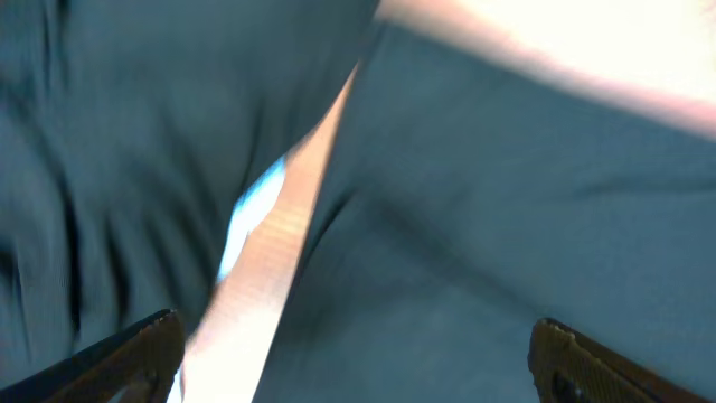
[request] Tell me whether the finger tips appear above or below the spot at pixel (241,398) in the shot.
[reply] Above.
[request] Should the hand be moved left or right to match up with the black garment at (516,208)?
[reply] Right.
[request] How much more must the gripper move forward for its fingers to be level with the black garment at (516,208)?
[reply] 15.6 cm.
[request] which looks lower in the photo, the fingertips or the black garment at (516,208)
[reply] The fingertips.
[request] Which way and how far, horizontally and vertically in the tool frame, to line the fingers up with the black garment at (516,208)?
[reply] Right 11.1 cm and down 4.4 cm.
